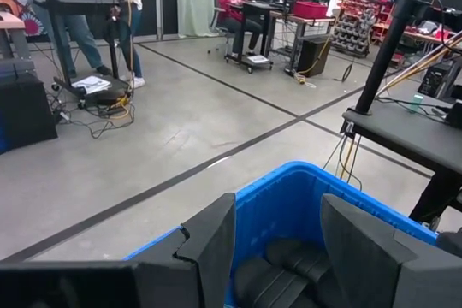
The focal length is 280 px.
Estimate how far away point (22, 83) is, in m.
2.06
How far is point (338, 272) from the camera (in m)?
0.09
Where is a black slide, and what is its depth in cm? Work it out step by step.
Pixel: (269, 287)
Opposite edges: (233, 283), (308, 283)
Apparent size = 308 - 233 = 75 px
Real size ≈ 14.1 cm
Depth = focal length * real size / apparent size = 280 * 14.1 / 75 = 52.6 cm
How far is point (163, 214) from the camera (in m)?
1.86
